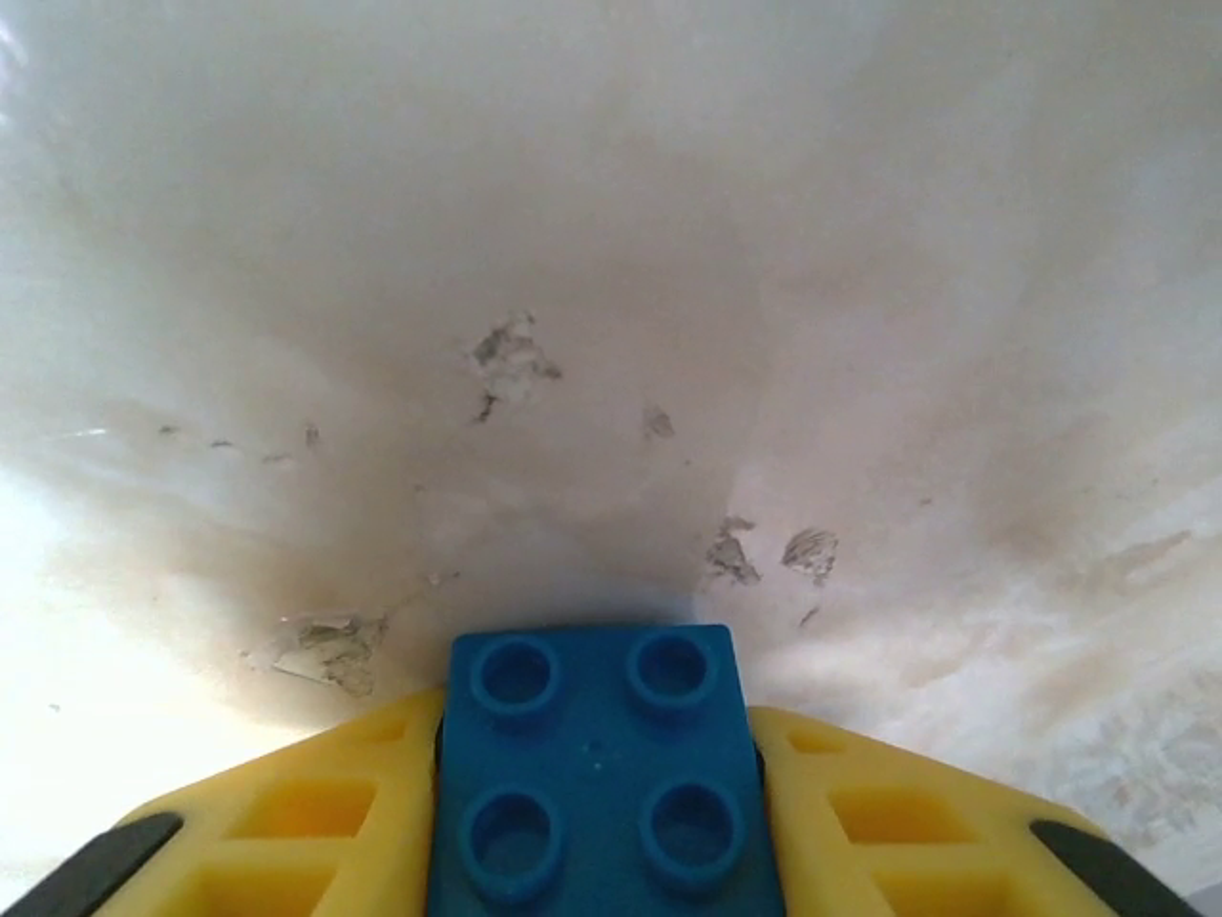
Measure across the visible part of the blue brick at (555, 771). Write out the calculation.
Actual size ≈ 3.1 cm
Opposite edges: (440, 771), (757, 771)
Apparent size = 757 − 440 = 317 px
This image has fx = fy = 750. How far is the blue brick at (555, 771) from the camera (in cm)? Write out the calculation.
Distance from the camera = focal length × actual size / apparent size = 750 × 3.1 / 317 = 7.3 cm
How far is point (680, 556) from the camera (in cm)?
8.3
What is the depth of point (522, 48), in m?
0.045
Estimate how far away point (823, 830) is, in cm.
6.2
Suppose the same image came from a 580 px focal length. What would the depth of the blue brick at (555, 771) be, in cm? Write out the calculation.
Distance from the camera = focal length × actual size / apparent size = 580 × 3.1 / 317 = 5.7 cm
